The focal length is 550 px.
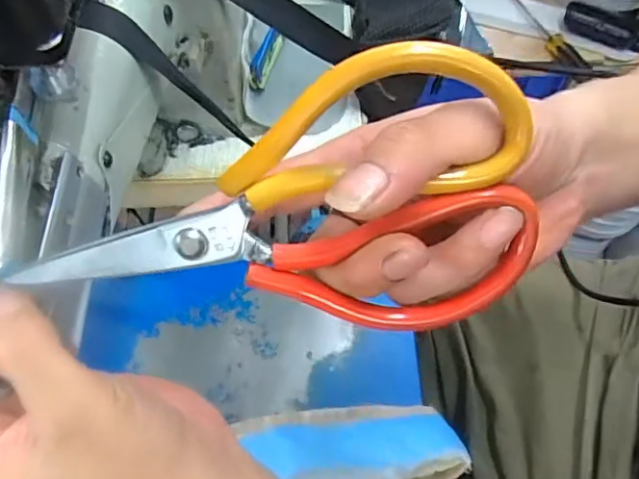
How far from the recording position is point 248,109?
0.458 metres

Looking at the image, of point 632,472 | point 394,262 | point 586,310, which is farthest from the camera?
point 586,310

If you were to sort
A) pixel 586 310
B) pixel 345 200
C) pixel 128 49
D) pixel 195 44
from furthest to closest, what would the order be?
pixel 586 310, pixel 195 44, pixel 128 49, pixel 345 200

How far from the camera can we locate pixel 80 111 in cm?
27.4

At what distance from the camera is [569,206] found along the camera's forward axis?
0.236 meters

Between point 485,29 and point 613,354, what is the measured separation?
1.948 ft

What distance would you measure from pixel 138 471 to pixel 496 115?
176 millimetres

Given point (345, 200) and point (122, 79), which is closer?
point (345, 200)

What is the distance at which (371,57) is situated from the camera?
18.2 cm

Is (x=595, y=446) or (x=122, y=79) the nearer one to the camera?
(x=122, y=79)

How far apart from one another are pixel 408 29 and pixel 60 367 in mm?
379

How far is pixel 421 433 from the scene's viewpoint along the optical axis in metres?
0.377

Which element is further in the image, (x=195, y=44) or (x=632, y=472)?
(x=632, y=472)

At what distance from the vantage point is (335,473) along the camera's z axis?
0.350m

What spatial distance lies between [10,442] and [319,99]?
6.61 inches

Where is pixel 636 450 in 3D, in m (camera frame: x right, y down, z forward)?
(0.244, 0.163, 0.439)

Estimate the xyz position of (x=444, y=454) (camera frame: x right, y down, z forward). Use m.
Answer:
(0.080, 0.139, 0.361)

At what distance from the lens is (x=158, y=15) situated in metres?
0.356

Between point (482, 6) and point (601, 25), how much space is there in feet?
0.599

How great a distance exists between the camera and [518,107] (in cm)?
18.7

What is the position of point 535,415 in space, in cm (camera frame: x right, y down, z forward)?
(19.2, 15.7, 50.4)

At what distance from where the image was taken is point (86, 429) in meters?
0.184

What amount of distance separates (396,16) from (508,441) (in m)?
0.388
